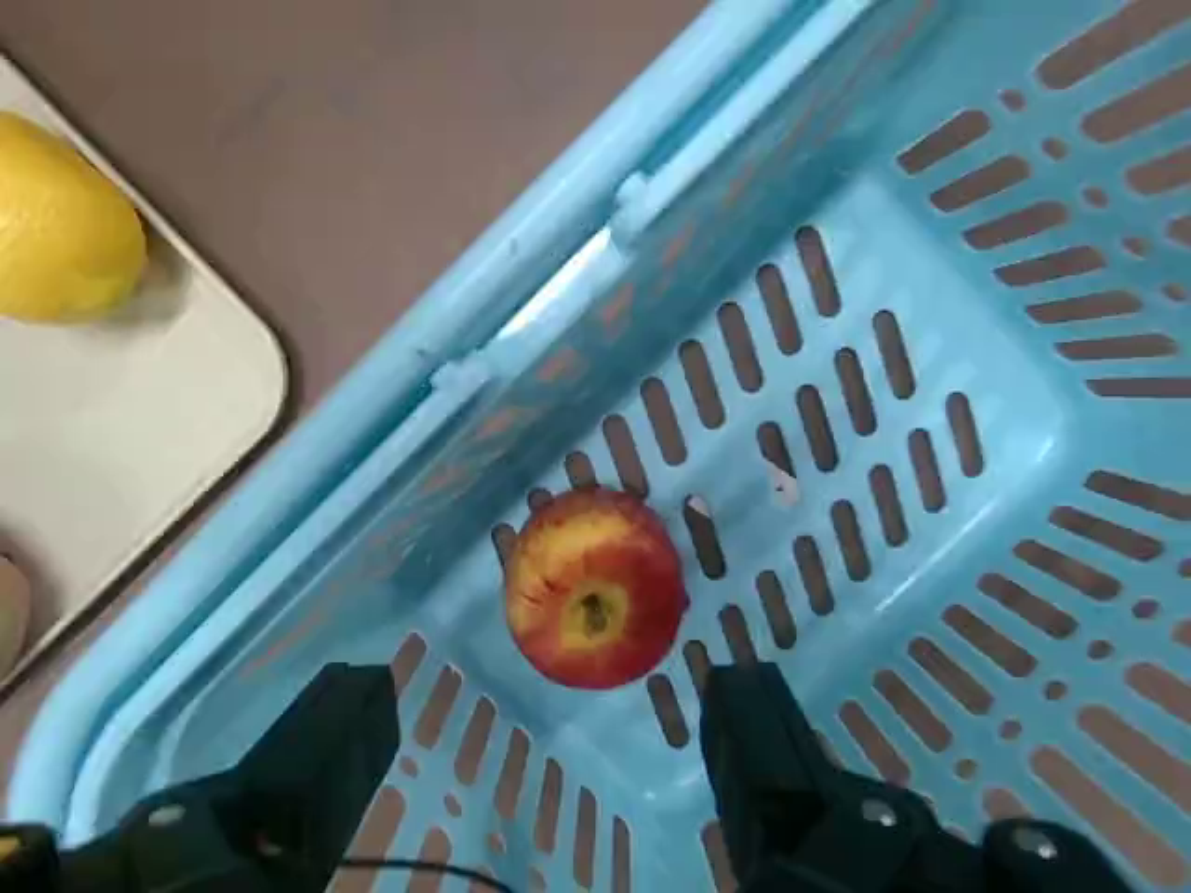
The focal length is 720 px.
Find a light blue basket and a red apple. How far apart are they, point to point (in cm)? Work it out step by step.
Light blue basket: at (845, 293), depth ≈ 29.3 cm
Red apple: at (598, 599), depth ≈ 24.9 cm
Difference across the image ≈ 15.4 cm
Depth difference = 29.3 - 24.9 = 4.4 cm
Total distance = √(difference across the image² + depth difference²) = √(15.4² + 4.4²) = 16.0 cm
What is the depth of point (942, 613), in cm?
29.2
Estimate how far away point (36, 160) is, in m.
0.231
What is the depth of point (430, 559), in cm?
29.8
